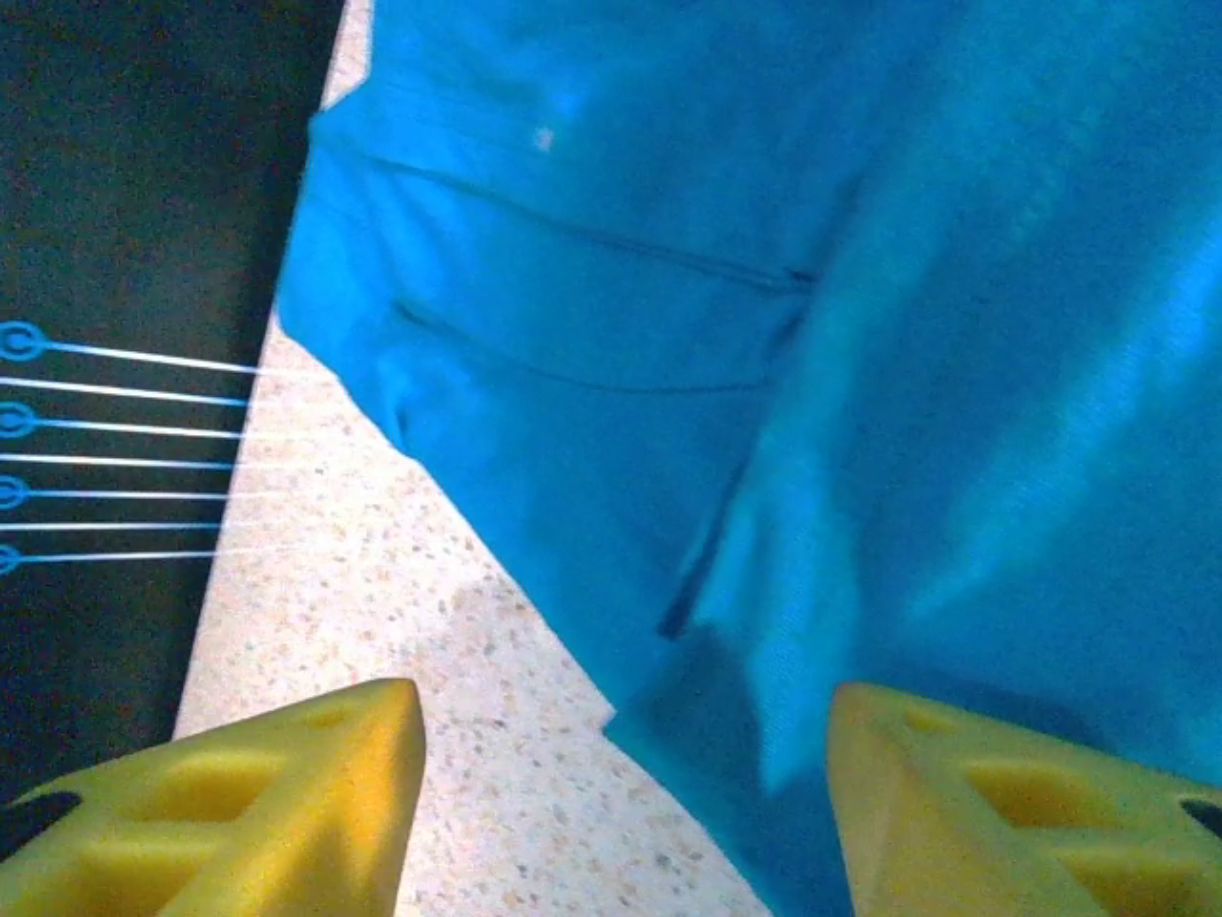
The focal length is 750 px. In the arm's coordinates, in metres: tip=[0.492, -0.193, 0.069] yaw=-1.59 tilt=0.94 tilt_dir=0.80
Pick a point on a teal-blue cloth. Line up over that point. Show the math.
Teal-blue cloth: at (791, 325)
Going straight down, the gripper lands at: (824, 680)
Error right in the picture ~ -0.003 m
Error up in the picture ~ 0.063 m
Picture right, in the arm's axes = (cos(yaw), sin(yaw)) = (cos(-1.59), sin(-1.59)) = (-0.019, -1.000)
Picture up, in the arm's axes = (-sin(yaw), cos(yaw)) = (1.000, -0.019)
Move = error right * picture right + error up * picture up = -0.003 * (-0.019, -1.000) + 0.063 * (1.000, -0.019) = (0.063, 0.002) m
New position = tip + move = (0.492, -0.193) + (0.063, 0.002) = (0.555, -0.191) m
Distance to move = sqrt(0.063**2 + 0.002**2) = 0.063 m
Lined up to begin with (within 0.02 m)? 0.063 >= 0.02, so no
